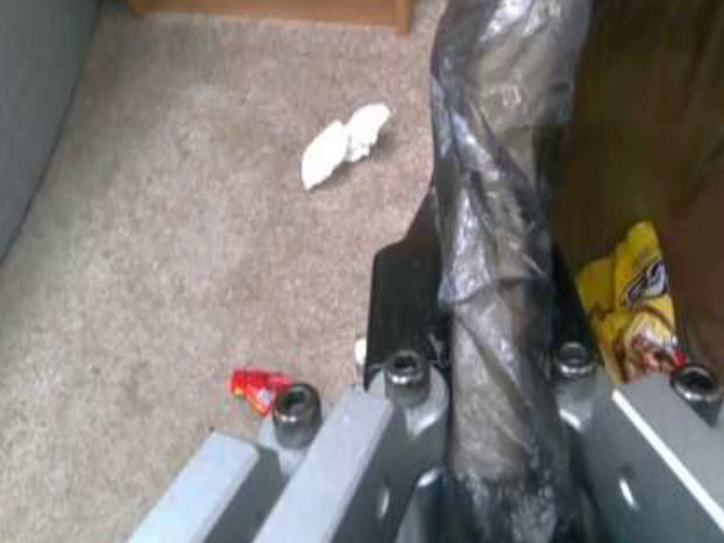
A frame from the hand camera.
The length of the white scrap located at (338, 145) is what?
Answer:
11.2 cm
Compute the depth of the white scrap located at (338, 145) in camera coordinates.
Answer:
66.3 cm
